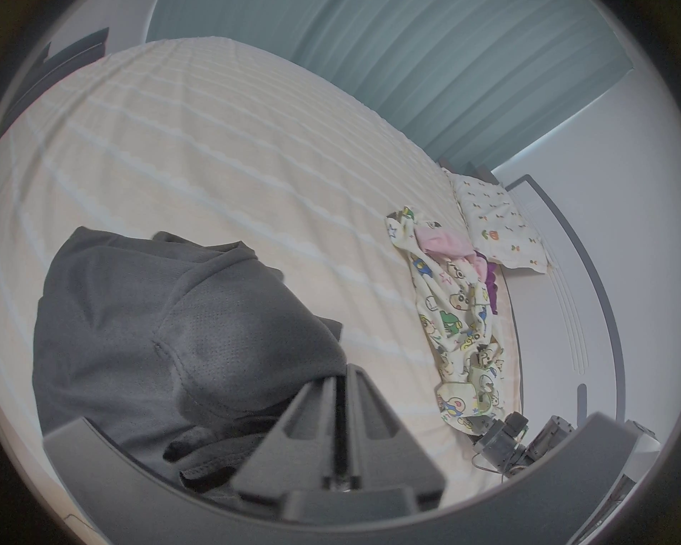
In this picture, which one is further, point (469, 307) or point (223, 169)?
point (469, 307)

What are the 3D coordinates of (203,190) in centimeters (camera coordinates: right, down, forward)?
(-15.7, -9.4, 17.1)

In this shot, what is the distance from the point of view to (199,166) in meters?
0.177

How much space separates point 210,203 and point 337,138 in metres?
0.364

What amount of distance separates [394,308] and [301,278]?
142 mm

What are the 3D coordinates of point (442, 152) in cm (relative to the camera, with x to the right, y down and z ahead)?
(78.5, -92.4, 116.2)

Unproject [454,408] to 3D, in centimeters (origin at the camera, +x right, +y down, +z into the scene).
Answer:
(16.4, 19.6, 20.3)

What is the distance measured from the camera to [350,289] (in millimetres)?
229

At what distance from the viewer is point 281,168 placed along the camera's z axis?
24.9 centimetres

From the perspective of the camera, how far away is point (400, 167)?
53.6 centimetres

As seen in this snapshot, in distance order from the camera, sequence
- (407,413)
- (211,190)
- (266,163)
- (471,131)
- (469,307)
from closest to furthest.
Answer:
1. (211,190)
2. (407,413)
3. (266,163)
4. (469,307)
5. (471,131)

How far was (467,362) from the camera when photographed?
0.836ft

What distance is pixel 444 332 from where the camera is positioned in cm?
26.9

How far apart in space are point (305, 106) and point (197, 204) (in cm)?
44.6

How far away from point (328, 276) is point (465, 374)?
271mm

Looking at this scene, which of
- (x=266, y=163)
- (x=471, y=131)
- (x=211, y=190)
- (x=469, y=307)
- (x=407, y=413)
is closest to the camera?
(x=211, y=190)

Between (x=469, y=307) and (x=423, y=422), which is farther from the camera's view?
(x=469, y=307)

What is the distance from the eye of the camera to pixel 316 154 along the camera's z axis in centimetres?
31.3

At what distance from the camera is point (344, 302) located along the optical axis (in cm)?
21.8

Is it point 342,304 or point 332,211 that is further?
point 332,211

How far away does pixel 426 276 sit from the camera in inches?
11.58

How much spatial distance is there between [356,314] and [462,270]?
0.219 meters

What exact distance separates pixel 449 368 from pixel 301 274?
26.5 centimetres
